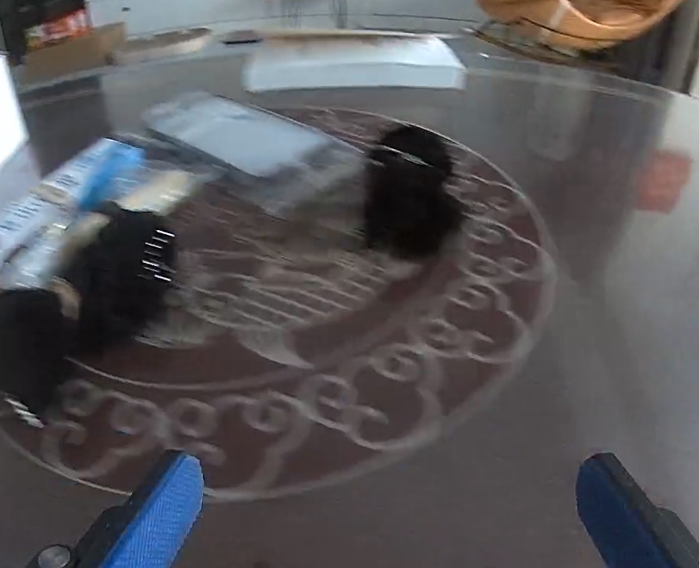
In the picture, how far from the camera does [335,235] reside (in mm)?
262

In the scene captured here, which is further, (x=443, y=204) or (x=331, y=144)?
(x=331, y=144)

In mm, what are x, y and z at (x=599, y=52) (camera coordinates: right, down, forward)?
(1311, -1280, 2119)

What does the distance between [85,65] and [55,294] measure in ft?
9.91

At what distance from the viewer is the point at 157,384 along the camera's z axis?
191mm

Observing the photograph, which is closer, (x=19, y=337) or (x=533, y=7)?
(x=19, y=337)

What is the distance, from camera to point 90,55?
2377 millimetres

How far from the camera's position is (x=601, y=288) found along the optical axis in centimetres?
23.1

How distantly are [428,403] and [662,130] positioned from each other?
1.377 ft

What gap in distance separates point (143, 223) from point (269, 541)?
0.15 metres

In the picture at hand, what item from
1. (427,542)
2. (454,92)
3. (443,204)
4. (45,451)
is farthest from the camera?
(454,92)

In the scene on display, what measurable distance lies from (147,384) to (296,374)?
6.6cm

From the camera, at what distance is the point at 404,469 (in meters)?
0.16

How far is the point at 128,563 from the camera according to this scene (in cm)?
7.1

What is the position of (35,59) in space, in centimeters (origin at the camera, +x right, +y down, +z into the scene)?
(-203.2, -147.1, 235.6)

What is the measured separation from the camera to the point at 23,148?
387 millimetres

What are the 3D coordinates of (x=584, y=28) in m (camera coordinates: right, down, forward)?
(0.933, -1.071, 1.596)

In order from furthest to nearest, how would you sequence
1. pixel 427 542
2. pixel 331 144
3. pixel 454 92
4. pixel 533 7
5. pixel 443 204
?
pixel 533 7, pixel 454 92, pixel 331 144, pixel 443 204, pixel 427 542

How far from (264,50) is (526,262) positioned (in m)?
0.37

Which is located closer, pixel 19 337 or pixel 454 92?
pixel 19 337

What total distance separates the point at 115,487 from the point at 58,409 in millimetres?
52

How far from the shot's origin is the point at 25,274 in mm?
200

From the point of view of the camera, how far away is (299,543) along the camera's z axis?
0.14 m
